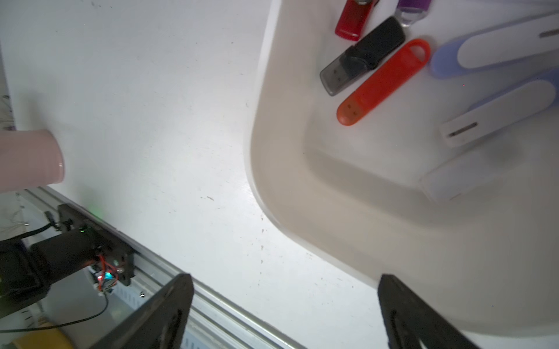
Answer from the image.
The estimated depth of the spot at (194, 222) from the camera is 23 cm.
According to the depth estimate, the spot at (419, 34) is 12 cm from the camera.
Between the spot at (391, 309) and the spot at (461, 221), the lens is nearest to the spot at (391, 309).
